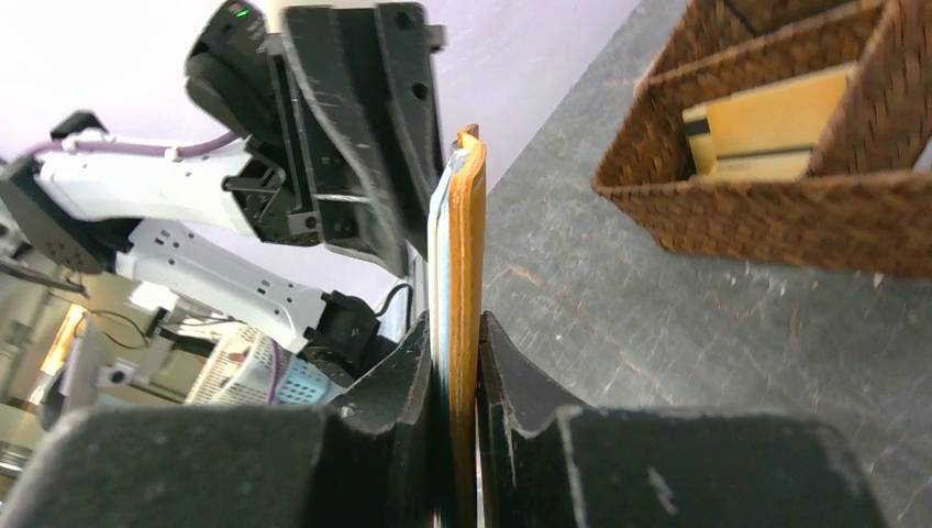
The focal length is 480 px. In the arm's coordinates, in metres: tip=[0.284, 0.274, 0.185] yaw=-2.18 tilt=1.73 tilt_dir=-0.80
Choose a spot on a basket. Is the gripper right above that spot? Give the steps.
Basket: pixel (843, 219)
Spot straight below the gripper: (759, 500)
Error right in the picture ≈ 0.102 m
Error up in the picture ≈ 0.057 m
Picture right, in the arm's axes = (cos(yaw), sin(yaw)) = (cos(-2.18), sin(-2.18)) = (-0.572, -0.820)
Picture up, in the arm's axes = (-sin(yaw), cos(yaw)) = (0.820, -0.572)
Move = error right × picture right + error up × picture up = 0.102 × (-0.572, -0.820) + 0.057 × (0.820, -0.572) = (-0.012, -0.116) m
Goal = tip + move = (0.284, 0.274) + (-0.012, -0.116) = (0.272, 0.158) m
Length of the move = √((-0.012)² + (-0.116)²) = 0.117 m
Lined up (within 0.02 m)? 0.117 ≥ 0.02, so no
